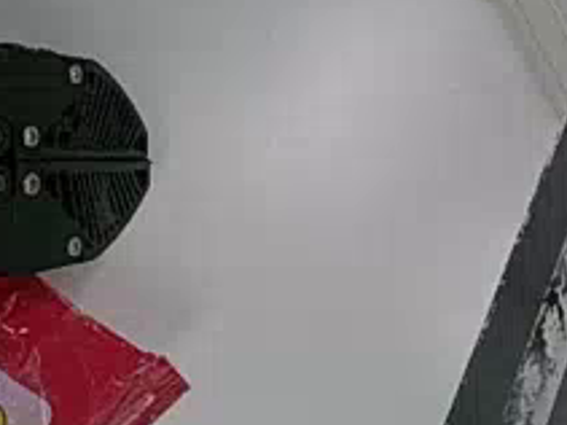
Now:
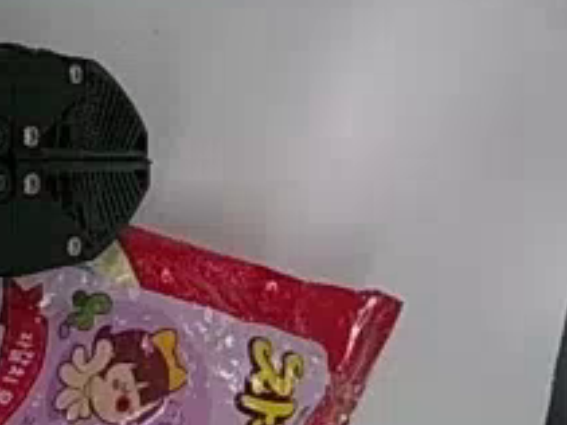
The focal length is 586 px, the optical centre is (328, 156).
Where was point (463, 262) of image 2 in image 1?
[311, 387]
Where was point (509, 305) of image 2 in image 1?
out of view
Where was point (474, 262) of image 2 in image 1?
[327, 386]
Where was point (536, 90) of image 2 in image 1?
[445, 174]
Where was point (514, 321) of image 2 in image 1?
out of view
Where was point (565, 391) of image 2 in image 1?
out of view
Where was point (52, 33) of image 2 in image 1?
out of view
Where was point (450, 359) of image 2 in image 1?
out of view
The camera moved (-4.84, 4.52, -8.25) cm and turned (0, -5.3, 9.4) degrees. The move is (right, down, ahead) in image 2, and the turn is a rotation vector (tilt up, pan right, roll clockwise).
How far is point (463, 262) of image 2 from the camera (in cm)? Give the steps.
In image 1: (311, 387)
Lens distortion: small
With the camera's turn undone = (311, 387) rotated by (0, 5.3, -9.4) degrees = (403, 383)
Shift in y = 383 - 262 = 121 px
Pixels from centre = 383 - 156 = 227 px
Depth = (focal length * move down - pixels from centre * move ahead) / shift = (586 * 4.52 - 227 * (-8.25)) / 121 = (2648.72 - (-1872.75)) / 121 = 4521.47 / 121 = 37.4 cm
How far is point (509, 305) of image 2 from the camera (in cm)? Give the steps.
In image 1: out of view, so can't triangulate
Depth by eye ≈ 40.2 cm
